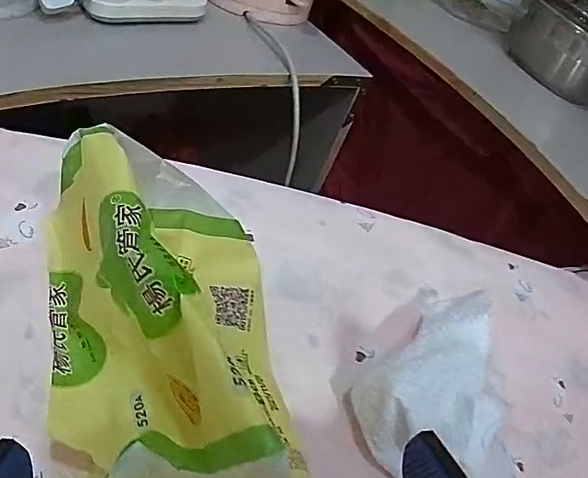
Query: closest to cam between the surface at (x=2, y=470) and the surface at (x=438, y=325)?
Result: the surface at (x=2, y=470)
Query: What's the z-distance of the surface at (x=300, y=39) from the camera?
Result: 0.617 metres
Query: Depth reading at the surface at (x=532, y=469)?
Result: 0.259 metres
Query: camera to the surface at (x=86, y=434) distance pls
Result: 0.171 metres
